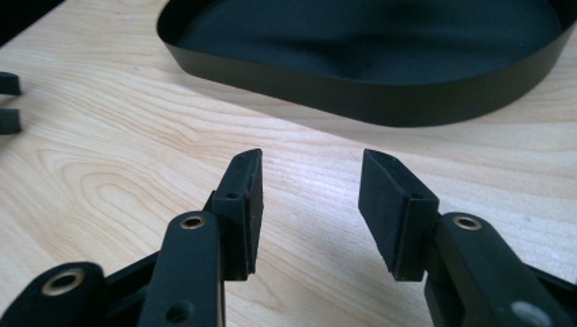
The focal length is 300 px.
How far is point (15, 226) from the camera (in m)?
0.20
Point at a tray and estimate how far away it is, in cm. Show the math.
Position in the image: (391, 63)
Endpoints: (178, 63), (554, 63)
Size in pixels = 554 − 178 = 376 px
Physical size ≈ 23.6 cm
Distance from the camera = focal length × physical size ÷ size in pixels = 300 × 23.6 ÷ 376 = 18.8 cm
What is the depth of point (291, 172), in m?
0.16
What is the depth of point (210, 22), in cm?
28.7
